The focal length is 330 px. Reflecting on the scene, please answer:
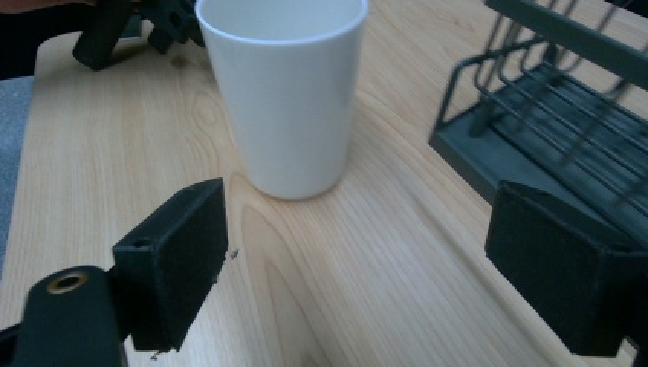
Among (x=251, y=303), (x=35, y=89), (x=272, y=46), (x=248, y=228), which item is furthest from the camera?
(x=35, y=89)

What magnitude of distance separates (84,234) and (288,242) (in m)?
0.115

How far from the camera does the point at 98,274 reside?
6.0cm

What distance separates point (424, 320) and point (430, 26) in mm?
307

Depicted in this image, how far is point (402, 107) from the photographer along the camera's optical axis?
260 millimetres

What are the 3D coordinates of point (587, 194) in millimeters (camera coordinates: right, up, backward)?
(140, -6, -175)

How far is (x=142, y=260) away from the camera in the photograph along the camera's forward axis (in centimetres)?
6.1

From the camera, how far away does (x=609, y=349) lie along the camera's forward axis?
2.56 inches

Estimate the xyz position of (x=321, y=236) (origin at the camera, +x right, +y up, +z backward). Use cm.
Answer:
(-0.1, -3.0, -18.6)

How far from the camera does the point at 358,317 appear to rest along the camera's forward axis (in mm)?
158

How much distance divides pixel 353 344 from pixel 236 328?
55mm

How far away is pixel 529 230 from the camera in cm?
7.9

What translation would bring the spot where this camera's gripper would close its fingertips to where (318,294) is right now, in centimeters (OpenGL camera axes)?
(-1.1, -4.9, -5.2)

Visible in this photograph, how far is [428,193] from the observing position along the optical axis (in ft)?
0.676

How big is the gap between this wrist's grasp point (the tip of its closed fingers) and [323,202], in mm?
89

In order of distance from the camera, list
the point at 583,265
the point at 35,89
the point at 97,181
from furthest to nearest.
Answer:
the point at 35,89, the point at 97,181, the point at 583,265

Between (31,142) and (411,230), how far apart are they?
265 mm

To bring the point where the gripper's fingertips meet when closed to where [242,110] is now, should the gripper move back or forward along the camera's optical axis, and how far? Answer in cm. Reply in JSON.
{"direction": "forward", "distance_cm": 4.0}

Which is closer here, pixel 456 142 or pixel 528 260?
pixel 528 260

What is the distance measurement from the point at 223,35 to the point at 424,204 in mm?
142

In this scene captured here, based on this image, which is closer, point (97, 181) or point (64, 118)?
point (97, 181)

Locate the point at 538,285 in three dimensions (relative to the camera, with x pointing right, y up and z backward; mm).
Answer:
(50, -24, -77)

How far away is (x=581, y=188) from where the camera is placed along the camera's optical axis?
17.8 centimetres

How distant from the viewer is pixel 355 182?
211 mm

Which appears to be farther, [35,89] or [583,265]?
[35,89]

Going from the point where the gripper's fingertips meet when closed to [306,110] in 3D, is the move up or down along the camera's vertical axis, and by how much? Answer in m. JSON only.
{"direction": "up", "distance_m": 0.039}

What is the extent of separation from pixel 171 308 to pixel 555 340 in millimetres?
169
